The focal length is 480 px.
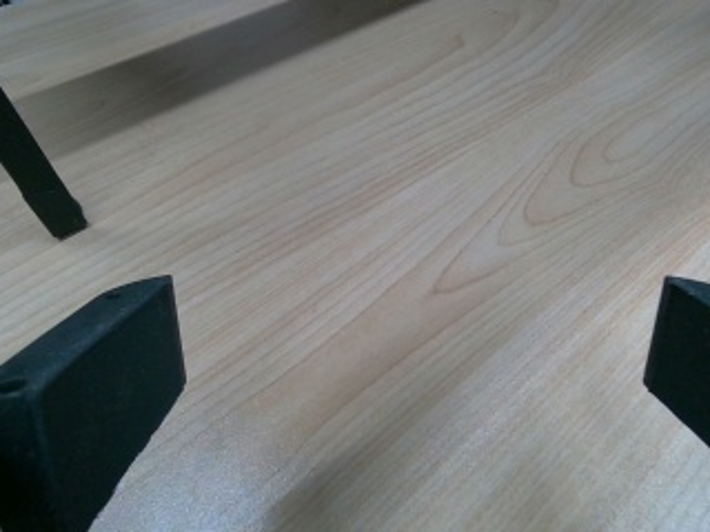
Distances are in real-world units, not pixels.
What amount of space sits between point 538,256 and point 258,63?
0.492ft

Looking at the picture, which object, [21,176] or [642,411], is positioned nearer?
[642,411]

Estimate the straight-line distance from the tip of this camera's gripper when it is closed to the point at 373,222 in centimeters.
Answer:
2.5

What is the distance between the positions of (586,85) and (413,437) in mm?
144

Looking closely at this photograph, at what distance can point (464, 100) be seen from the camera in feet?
0.549

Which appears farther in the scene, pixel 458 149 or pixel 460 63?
pixel 460 63

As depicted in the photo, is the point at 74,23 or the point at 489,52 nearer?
the point at 489,52

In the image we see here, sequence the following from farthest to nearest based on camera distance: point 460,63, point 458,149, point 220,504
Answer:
1. point 460,63
2. point 458,149
3. point 220,504

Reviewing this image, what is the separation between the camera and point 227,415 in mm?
93

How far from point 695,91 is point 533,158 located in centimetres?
7.0

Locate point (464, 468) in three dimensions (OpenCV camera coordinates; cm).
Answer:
(1.9, 3.5, 8.1)

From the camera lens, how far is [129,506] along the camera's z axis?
0.270ft

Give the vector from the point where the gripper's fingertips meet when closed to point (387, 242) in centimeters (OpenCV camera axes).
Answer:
(-0.4, -1.4, 0.8)

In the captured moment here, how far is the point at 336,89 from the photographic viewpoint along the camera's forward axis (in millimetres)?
182

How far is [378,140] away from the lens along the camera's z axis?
154 mm

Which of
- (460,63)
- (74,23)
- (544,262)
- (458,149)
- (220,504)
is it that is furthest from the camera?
(74,23)

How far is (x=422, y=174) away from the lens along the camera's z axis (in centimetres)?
14.0

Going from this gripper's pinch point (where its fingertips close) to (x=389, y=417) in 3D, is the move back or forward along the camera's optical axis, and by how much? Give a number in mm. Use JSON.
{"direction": "back", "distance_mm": 24}

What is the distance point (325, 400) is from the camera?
0.093 m

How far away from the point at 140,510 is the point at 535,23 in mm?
228

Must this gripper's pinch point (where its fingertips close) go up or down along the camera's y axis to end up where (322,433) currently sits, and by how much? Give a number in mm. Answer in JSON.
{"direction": "down", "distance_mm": 23}

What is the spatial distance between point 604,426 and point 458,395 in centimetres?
2.6

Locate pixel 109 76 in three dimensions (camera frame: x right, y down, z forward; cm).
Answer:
(-10.5, -8.2, 20.8)

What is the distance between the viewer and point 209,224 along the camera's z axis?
0.436 feet

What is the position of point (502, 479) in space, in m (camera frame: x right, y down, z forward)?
(0.025, 0.036, 0.080)

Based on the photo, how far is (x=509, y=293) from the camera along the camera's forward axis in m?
0.107

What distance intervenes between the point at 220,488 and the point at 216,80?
0.163m
